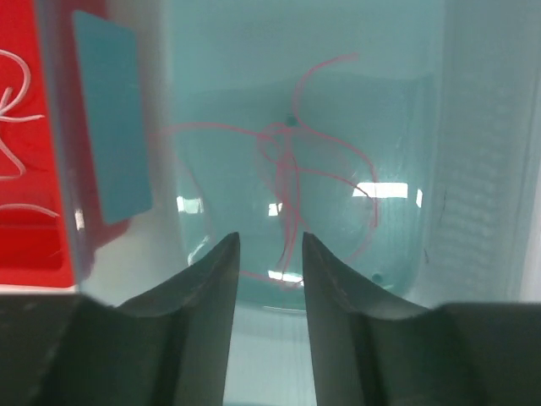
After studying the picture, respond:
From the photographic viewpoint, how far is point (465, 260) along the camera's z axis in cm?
23.2

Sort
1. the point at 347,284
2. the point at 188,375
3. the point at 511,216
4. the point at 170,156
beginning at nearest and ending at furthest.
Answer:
the point at 188,375 → the point at 347,284 → the point at 511,216 → the point at 170,156

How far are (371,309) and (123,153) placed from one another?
8.24 inches

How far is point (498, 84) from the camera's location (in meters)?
0.207

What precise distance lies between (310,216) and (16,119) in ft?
0.857

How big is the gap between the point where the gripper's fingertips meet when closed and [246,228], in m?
0.118

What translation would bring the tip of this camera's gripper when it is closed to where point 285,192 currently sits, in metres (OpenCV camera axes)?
(0.012, -0.029, 0.105)

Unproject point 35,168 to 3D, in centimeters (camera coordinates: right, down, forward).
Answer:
(-20.6, -3.4, 28.5)

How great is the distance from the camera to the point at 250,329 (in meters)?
0.282

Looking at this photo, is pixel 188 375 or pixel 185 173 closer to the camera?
pixel 188 375

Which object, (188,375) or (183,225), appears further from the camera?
(183,225)

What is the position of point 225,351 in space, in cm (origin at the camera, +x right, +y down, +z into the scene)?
(-1.6, 4.9, 11.2)

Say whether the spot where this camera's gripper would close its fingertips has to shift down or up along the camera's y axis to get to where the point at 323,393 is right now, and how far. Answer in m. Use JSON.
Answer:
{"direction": "down", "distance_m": 0.037}

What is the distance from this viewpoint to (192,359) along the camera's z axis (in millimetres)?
67

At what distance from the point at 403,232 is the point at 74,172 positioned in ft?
0.736

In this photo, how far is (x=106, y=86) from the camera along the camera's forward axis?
0.693 ft

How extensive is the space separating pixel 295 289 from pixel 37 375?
248 millimetres

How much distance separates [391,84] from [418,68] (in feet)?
0.064

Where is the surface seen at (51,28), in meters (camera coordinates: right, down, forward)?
(-0.119, -0.097, 0.177)

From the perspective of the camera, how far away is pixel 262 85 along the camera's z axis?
0.243m

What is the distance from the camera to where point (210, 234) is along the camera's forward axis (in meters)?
0.271

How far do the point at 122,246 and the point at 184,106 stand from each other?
135mm

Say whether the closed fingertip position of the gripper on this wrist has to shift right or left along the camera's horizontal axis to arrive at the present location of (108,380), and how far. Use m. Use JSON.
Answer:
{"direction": "left", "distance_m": 0.019}

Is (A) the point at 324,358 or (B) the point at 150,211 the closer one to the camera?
(A) the point at 324,358

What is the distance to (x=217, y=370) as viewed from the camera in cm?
9.6

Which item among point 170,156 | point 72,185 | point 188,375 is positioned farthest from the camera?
point 170,156

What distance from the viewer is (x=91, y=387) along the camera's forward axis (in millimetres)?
37
